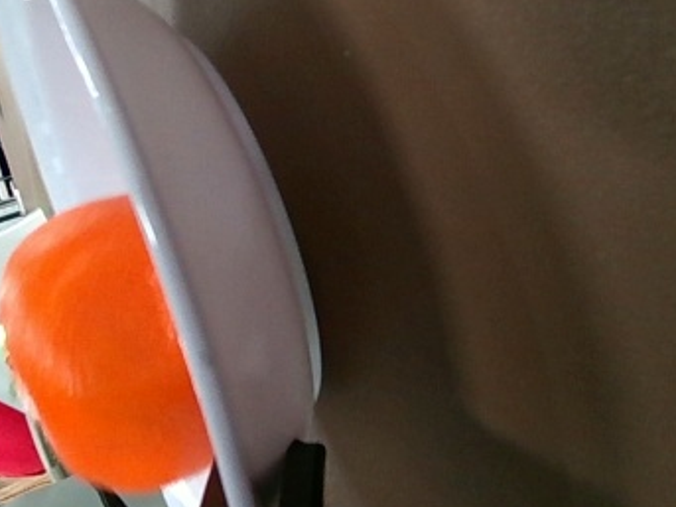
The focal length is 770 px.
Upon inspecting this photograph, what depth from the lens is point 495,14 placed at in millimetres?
97

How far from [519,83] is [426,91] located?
0.022 m

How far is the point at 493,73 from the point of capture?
10.2 cm

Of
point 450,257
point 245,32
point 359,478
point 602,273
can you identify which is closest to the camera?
point 602,273

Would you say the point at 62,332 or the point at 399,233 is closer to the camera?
the point at 399,233

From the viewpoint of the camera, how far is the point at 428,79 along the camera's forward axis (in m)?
0.115

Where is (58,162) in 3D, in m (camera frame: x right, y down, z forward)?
(-0.101, -0.033, 0.271)

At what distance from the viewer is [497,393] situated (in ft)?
0.422

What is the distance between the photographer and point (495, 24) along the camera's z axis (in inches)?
3.86

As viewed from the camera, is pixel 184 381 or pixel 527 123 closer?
pixel 527 123

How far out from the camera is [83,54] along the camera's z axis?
0.361ft

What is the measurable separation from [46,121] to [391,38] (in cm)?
17.9

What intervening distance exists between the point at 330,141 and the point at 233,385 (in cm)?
5.4

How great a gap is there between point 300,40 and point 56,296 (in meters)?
0.076

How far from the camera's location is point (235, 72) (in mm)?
185

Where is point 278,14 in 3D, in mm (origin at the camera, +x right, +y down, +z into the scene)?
(-12, -49, 153)

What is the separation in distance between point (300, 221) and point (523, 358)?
73mm

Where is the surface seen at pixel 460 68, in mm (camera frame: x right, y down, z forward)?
(17, -26, 108)

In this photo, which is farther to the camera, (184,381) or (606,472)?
(184,381)

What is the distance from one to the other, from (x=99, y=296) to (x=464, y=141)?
90 mm

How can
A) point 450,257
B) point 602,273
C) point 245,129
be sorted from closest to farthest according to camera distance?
point 602,273 → point 450,257 → point 245,129

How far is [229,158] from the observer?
0.136 metres

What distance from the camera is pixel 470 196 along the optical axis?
4.59 inches
